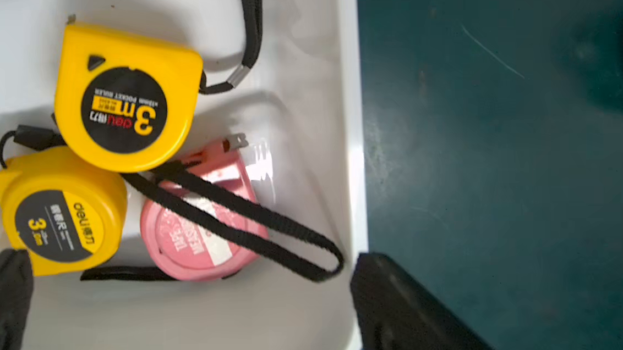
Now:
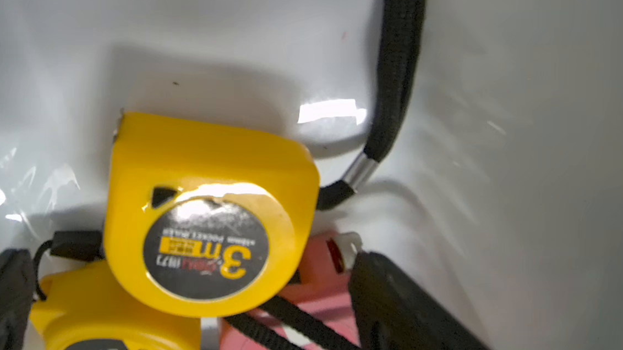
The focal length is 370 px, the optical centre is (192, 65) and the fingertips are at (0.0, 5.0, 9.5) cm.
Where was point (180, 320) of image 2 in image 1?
[107, 175]
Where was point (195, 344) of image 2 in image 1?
[118, 209]
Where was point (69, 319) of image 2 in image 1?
[23, 177]
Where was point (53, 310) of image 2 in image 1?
[11, 172]
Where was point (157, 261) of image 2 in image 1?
[90, 117]
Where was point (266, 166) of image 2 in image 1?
[166, 48]
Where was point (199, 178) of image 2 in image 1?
[120, 49]
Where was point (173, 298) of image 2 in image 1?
[101, 151]
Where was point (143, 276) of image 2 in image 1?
[81, 129]
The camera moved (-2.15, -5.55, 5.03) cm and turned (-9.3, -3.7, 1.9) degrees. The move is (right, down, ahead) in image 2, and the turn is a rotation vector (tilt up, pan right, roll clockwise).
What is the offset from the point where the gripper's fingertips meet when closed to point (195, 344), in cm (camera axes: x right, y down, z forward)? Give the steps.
Same point in image 1: (118, 209)
Lens distortion: small
Corrected for the turn = (118, 209) rotated by (9.3, 3.7, -1.9) degrees = (149, 144)
Parallax in y = 144 − 344 = -200 px
Pixels from centre = 144 − 65 = 79 px
Depth = (focal length × move down − pixels from centre × move ahead) ÷ parallax = (370 × (-5.55) − 79 × 5.03) ÷ (-200) = (-2053.5 − 397.37) ÷ (-200) = -2450.87 ÷ (-200) = 12.3 cm
Right of the camera ≈ 0.1 cm
Down from the camera ≈ 8.7 cm
Offset = (right, down, depth) − fingertips = (0.1, 8.7, 12.3) − (0.0, 5.0, 9.5) = (0.1, 3.7, 2.8) cm
Between the fingers? no
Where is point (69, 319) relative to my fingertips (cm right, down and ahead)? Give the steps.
Same point in image 1: (23, 177)
Lens distortion: small
Corrected for the turn = (23, 177) rotated by (9.3, 3.7, -1.9) degrees = (59, 117)
Parallax in y = 117 − 319 = -202 px
Pixels from centre = 117 − 65 = 52 px
Depth = (focal length × move down − pixels from centre × move ahead) ÷ parallax = (370 × (-5.55) − 52 × 5.03) ÷ (-202) = (-2053.5 − 261.56) ÷ (-202) = -2315.06 ÷ (-202) = 11.5 cm
Right of the camera ≈ -3.8 cm
Down from the camera ≈ 7.4 cm
Offset = (right, down, depth) − fingertips = (-3.8, 7.4, 11.5) − (0.0, 5.0, 9.5) = (-3.8, 2.4, 2.0) cm
Between the fingers? no
